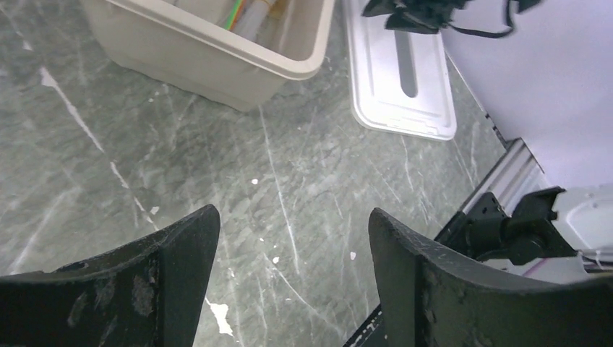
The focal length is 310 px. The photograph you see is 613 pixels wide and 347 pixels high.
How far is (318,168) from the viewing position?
416mm

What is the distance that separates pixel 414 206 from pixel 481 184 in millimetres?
177

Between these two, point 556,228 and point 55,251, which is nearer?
point 55,251

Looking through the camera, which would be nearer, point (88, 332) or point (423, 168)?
point (88, 332)

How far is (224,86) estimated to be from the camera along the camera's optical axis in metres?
0.318

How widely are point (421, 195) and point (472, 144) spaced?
182 mm

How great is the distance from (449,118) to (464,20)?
22.3cm

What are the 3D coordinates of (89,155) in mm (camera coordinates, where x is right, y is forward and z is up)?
(-212, 304, 20)

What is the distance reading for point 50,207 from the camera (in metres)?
0.281

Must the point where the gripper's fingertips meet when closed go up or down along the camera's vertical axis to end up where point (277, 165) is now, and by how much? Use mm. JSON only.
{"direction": "up", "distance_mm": 30}

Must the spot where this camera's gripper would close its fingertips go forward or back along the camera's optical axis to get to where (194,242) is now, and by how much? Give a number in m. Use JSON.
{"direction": "back", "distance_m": 0.034}

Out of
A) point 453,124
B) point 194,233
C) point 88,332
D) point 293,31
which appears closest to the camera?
point 88,332

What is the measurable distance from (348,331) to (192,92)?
0.339 metres

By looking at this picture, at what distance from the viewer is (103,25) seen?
0.852 ft

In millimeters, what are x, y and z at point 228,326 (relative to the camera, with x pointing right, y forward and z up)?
(-81, 323, -157)

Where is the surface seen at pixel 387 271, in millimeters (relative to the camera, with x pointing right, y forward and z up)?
(30, 115, -35)

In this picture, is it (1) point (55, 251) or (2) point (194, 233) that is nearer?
(2) point (194, 233)

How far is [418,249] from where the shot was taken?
0.092 meters

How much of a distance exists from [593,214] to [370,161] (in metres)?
0.261

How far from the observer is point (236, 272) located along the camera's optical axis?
1.112ft

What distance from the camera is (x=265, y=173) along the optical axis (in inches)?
15.03

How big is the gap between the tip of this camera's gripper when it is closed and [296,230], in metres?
0.238

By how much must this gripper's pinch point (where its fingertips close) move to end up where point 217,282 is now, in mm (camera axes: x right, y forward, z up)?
(-87, 179, -95)

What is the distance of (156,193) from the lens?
322 mm

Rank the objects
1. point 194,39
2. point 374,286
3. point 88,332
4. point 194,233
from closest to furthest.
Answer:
point 88,332, point 194,233, point 194,39, point 374,286

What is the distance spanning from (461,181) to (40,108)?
58.3cm

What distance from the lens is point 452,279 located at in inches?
2.61
